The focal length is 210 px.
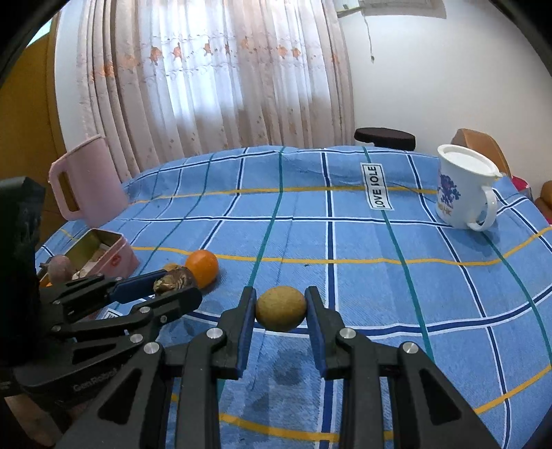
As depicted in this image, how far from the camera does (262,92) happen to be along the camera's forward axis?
1.226 meters

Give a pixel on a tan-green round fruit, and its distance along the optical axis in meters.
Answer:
(280, 308), 0.104 meters

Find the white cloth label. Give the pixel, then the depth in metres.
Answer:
[376, 186], 0.301 metres

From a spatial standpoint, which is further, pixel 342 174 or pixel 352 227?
pixel 342 174

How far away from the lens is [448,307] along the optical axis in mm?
134

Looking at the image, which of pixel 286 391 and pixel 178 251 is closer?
pixel 286 391

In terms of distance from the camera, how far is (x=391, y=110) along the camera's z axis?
1.751m

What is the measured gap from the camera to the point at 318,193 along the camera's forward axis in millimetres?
322

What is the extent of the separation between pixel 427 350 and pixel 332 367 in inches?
4.27

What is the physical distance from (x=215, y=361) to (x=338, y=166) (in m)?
0.325

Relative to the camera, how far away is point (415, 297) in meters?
0.152

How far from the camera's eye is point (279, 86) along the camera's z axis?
1.300 meters

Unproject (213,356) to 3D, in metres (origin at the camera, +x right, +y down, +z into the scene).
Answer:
(-0.025, 0.045, 0.068)

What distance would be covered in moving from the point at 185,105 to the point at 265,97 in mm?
582

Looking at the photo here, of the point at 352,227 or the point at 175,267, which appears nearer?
the point at 175,267

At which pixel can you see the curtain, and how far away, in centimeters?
(214, 76), 96.3 centimeters

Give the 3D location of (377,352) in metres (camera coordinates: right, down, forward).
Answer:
(0.039, 0.045, 0.068)

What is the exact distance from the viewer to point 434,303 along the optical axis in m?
0.142

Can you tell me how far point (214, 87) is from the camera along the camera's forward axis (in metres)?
1.010

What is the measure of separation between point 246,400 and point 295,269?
129mm
